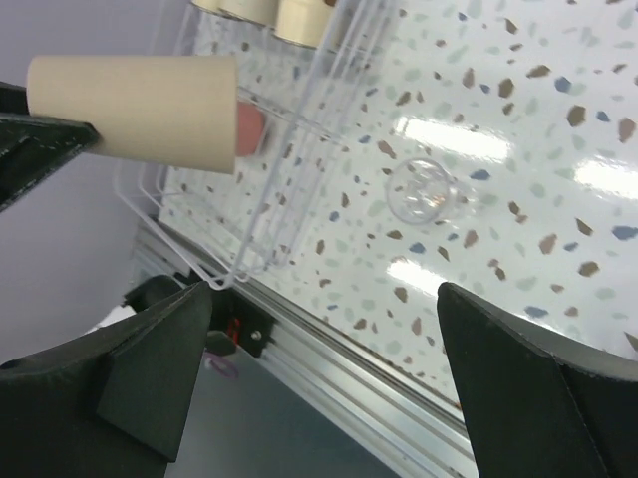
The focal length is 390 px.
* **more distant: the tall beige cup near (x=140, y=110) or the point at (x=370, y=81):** the point at (x=370, y=81)
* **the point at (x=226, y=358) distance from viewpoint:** 25 in
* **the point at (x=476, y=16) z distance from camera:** 16 in
